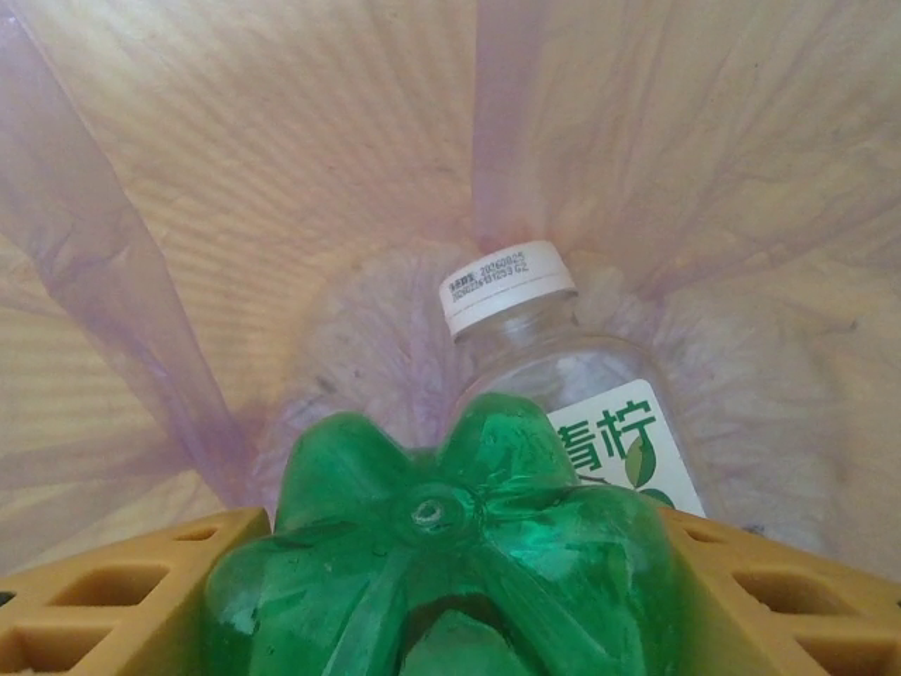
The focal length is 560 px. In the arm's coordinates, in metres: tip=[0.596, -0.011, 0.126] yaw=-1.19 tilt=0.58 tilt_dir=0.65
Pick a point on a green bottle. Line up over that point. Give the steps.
Green bottle: at (434, 530)
Going straight down, the gripper lands at: (451, 534)
Error right in the image: about 0.003 m
Error up in the image: about 0.007 m
Image right, in the arm's axes = (cos(yaw), sin(yaw)) = (cos(-1.19), sin(-1.19)) = (0.372, -0.928)
Image up, in the arm's axes = (-sin(yaw), cos(yaw)) = (0.928, 0.372)
Move = error right * image right + error up * image up = 0.003 * (0.372, -0.928) + 0.007 * (0.928, 0.372) = (0.008, 0.000) m
New position = tip + move = (0.596, -0.011) + (0.008, 0.000) = (0.604, -0.011) m
Length of the move = sqrt(0.008^2 + 0.000^2) = 0.008 m
Lined up before the move (within 0.02 m)? 0.008 < 0.02, so yes
